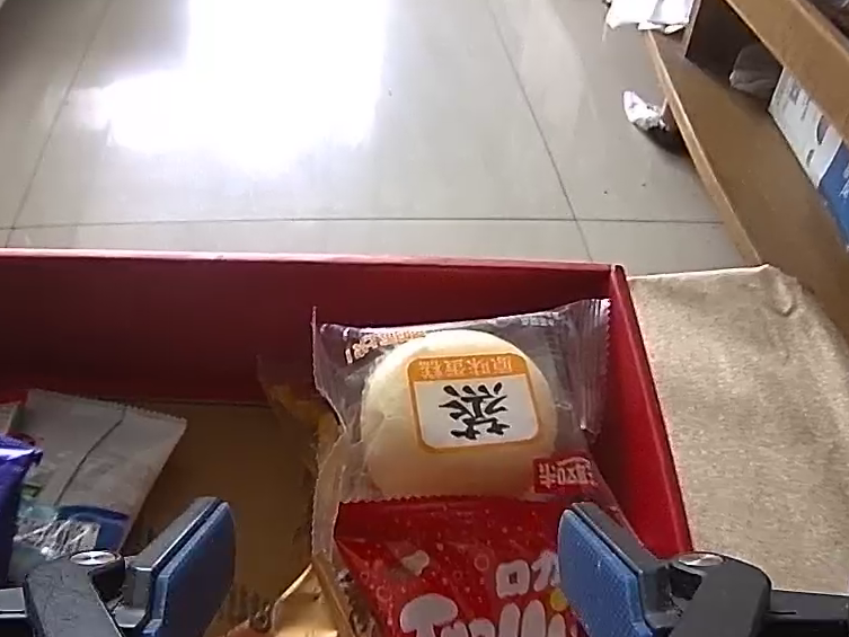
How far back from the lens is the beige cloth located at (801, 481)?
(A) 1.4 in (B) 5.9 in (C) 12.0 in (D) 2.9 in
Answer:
(C) 12.0 in
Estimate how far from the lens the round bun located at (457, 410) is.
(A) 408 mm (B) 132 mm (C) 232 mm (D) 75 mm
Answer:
(C) 232 mm
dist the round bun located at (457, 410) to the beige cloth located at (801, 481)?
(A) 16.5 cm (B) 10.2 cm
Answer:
(A) 16.5 cm
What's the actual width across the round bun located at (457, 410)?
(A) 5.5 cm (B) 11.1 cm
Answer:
(A) 5.5 cm
